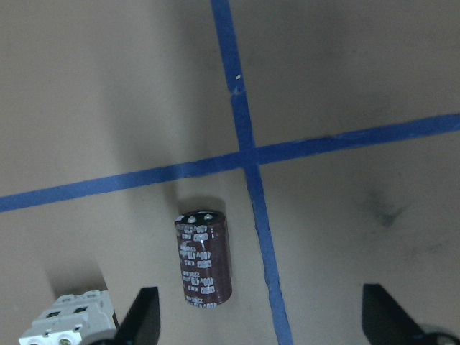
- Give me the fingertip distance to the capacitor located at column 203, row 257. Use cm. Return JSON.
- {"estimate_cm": 4.1}
